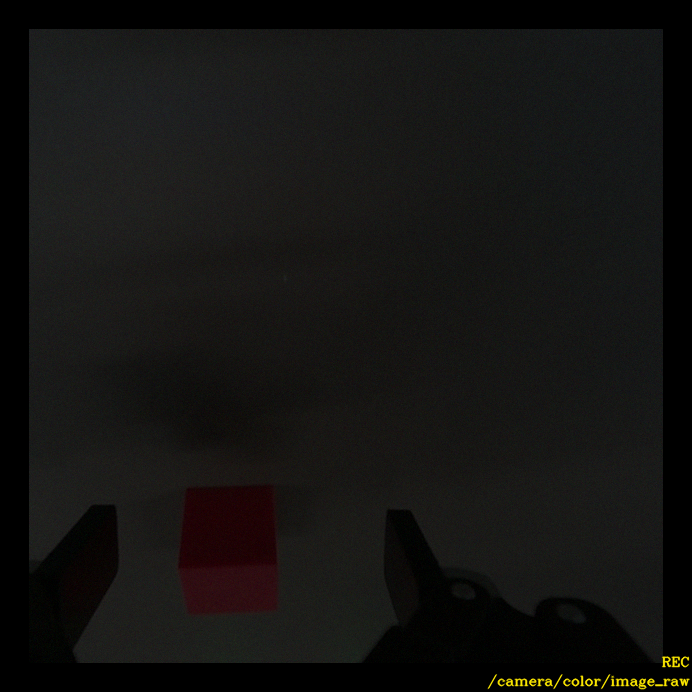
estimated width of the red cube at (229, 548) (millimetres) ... 35
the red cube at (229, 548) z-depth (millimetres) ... 182
